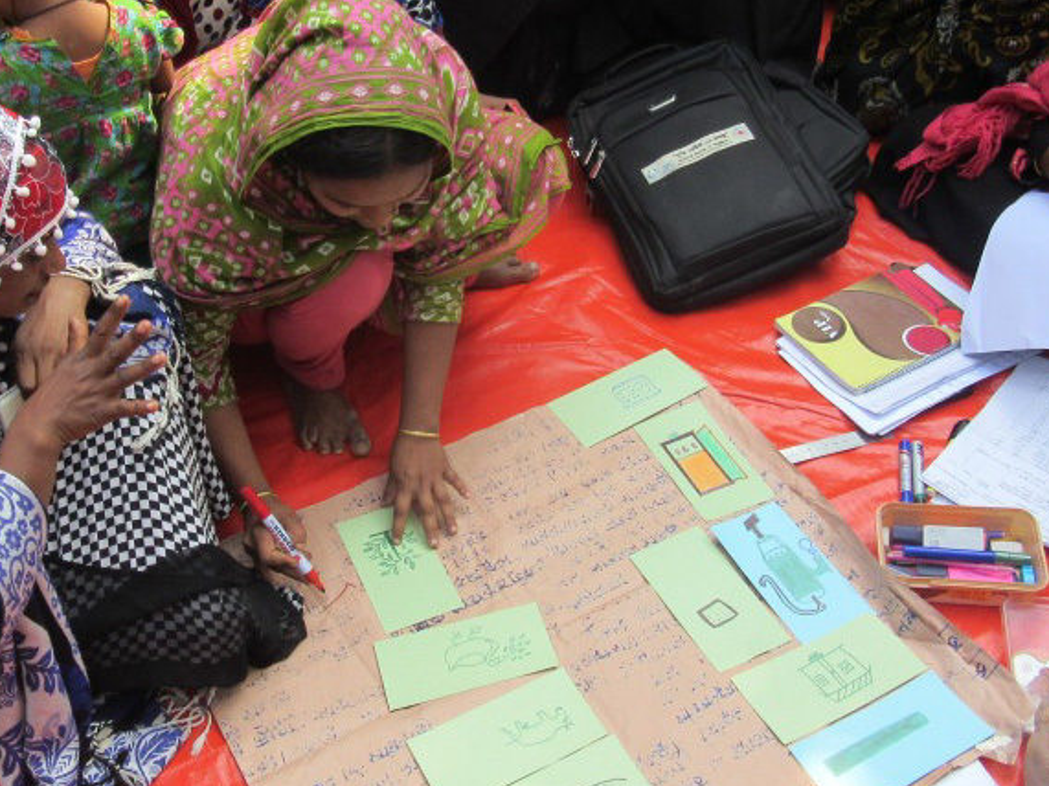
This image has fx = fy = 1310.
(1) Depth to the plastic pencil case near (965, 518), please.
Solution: 1.45 m
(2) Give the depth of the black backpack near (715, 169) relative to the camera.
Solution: 1.81 m
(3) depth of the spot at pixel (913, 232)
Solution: 1.88 m
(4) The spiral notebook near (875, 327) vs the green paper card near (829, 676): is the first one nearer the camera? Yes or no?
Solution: no
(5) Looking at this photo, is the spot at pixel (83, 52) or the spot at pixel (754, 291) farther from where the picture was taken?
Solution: the spot at pixel (754, 291)
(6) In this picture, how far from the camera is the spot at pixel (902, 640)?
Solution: 1.37 m
